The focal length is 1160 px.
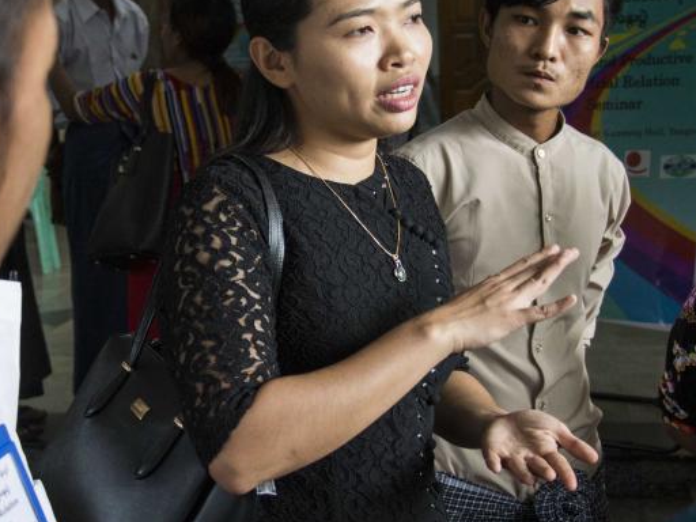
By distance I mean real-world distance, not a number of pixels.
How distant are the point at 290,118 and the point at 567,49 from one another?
758mm

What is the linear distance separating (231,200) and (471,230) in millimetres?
766

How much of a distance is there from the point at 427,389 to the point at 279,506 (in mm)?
245

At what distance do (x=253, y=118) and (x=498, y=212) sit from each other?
66 centimetres

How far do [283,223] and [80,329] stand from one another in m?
3.00

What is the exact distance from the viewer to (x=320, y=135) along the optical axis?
153 centimetres

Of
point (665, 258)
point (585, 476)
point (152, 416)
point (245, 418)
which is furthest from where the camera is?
point (665, 258)

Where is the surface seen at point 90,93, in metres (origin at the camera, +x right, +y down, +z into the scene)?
(-0.85, -0.55, 3.76)

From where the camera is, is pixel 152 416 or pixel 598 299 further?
pixel 598 299

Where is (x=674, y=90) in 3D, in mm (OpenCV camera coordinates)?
(1150, -603, 4122)

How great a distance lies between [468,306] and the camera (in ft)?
4.42

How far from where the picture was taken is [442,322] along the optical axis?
4.37 feet

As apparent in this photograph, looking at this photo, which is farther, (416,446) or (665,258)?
(665,258)

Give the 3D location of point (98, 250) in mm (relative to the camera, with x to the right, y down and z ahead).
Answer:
(-728, -30, 3342)

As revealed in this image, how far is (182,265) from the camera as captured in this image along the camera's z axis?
1327mm

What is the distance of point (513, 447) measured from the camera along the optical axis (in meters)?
1.46

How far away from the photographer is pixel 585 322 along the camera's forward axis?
208 centimetres

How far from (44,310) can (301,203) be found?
19.3 feet

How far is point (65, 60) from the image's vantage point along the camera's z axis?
4.66 metres

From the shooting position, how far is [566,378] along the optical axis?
2041 mm

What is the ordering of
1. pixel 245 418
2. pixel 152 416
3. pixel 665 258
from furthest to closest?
pixel 665 258 → pixel 152 416 → pixel 245 418

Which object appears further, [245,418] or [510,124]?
[510,124]

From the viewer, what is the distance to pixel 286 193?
144cm
